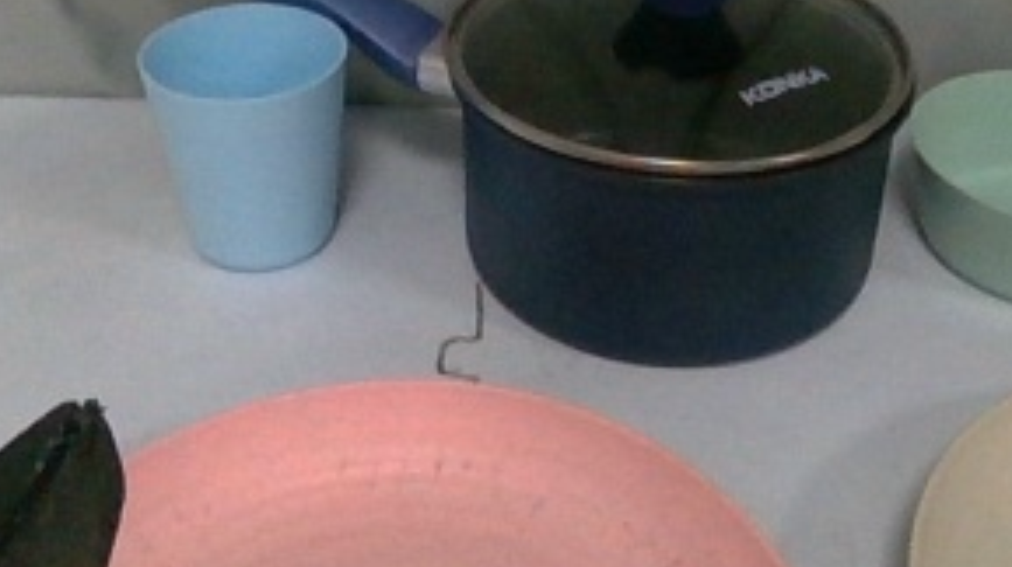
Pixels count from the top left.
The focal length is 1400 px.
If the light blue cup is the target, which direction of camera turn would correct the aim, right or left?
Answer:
left
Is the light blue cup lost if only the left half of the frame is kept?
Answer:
no
